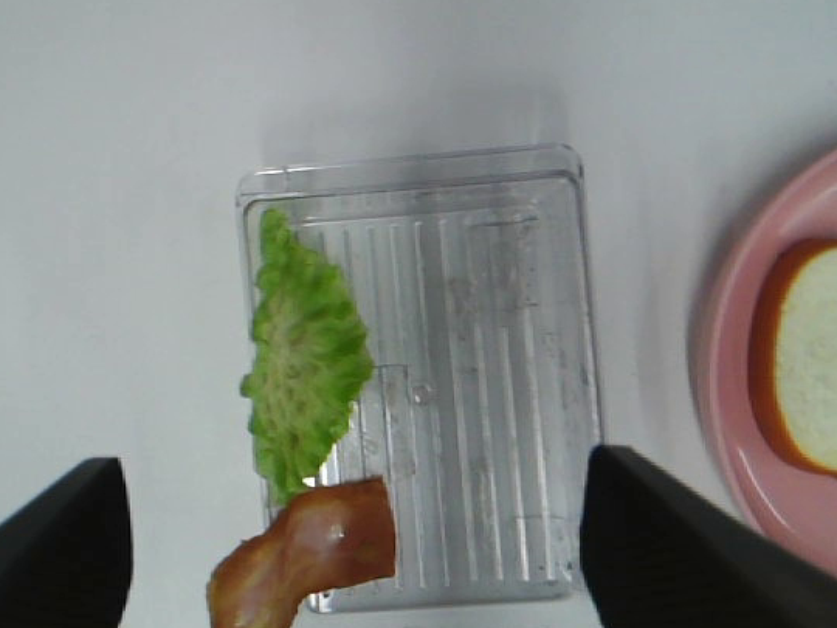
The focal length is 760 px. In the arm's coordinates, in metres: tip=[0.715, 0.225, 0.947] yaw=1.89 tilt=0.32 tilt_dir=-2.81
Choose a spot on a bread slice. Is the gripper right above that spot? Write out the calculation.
Bread slice: at (799, 341)
Where the gripper would land: (341, 357)
Gap right in the picture ≈ 0.184 m
Gap up in the picture ≈ 0.013 m
Picture right, in the arm's axes = (cos(yaw), sin(yaw)) = (cos(1.89), sin(1.89)) = (-0.314, 0.949)
Picture up, in the arm's axes = (-sin(yaw), cos(yaw)) = (-0.949, -0.314)
Move = gap right · picture right + gap up · picture up = 0.184 · (-0.314, 0.949) + 0.013 · (-0.949, -0.314) = (-0.070, 0.171) m
New position = tip + move = (0.715, 0.225) + (-0.070, 0.171) = (0.645, 0.396) m
Length of the move = √((-0.070)² + 0.171²) = 0.185 m
Lined up (within 0.02 m)? 0.185 ≥ 0.02, so no
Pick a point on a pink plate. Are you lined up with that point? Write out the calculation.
Pink plate: at (799, 507)
Where the gripper would land: (341, 357)
Gap right in the picture ≈ 0.195 m
Gap up in the picture ≈ -0.059 m
Picture right, in the arm's axes = (cos(yaw), sin(yaw)) = (cos(1.89), sin(1.89)) = (-0.314, 0.949)
Picture up, in the arm's axes = (-sin(yaw), cos(yaw)) = (-0.949, -0.314)
Move = gap right · picture right + gap up · picture up = 0.195 · (-0.314, 0.949) + (-0.059) · (-0.949, -0.314) = (-0.005, 0.204) m
New position = tip + move = (0.715, 0.225) + (-0.005, 0.204) = (0.710, 0.429) m
Length of the move = √((-0.005)² + 0.204²) = 0.204 m
Lined up (within 0.02 m)? 0.204 ≥ 0.02, so no
